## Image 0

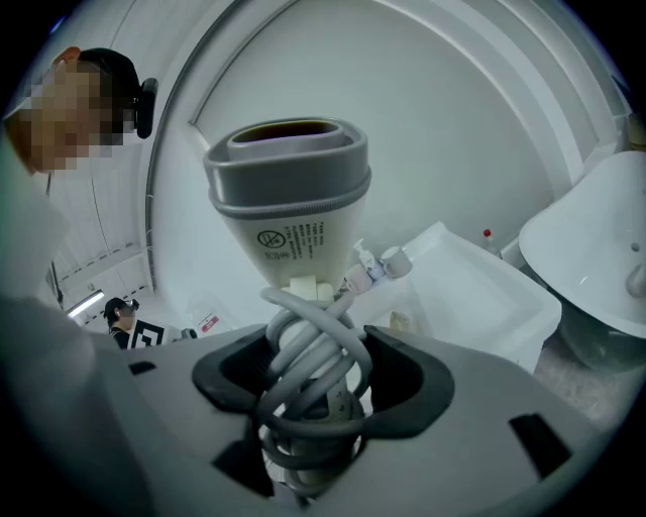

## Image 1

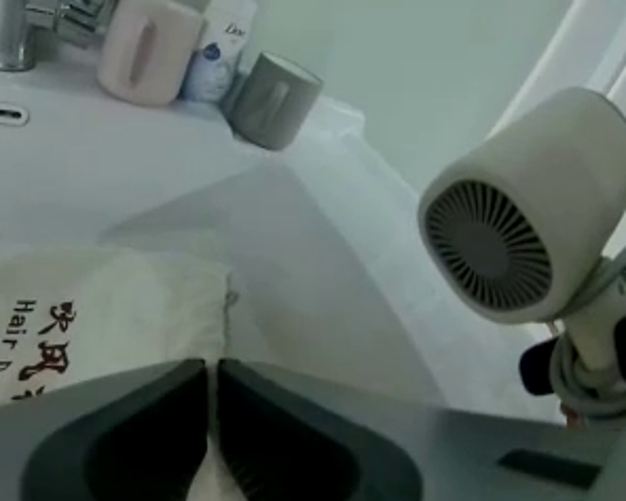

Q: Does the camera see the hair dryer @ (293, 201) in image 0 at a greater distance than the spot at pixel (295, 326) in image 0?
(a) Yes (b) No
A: (b)
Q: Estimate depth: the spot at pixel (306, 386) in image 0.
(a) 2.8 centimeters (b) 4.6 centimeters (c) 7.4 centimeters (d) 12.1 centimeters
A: (c)
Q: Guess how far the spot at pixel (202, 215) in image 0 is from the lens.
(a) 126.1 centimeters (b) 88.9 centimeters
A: (b)
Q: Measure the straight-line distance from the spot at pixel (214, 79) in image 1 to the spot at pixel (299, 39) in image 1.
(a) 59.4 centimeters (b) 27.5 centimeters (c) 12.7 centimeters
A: (b)
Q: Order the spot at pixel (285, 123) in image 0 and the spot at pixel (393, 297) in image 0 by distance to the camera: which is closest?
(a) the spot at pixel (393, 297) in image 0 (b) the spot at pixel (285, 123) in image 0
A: (b)
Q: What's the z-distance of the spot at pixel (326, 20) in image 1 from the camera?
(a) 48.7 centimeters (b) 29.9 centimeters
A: (a)
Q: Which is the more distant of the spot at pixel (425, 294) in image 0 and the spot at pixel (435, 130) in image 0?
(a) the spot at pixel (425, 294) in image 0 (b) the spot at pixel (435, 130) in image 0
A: (b)
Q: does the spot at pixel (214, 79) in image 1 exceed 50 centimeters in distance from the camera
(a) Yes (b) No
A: (b)
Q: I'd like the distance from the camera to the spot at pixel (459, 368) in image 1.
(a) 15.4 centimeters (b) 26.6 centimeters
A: (b)
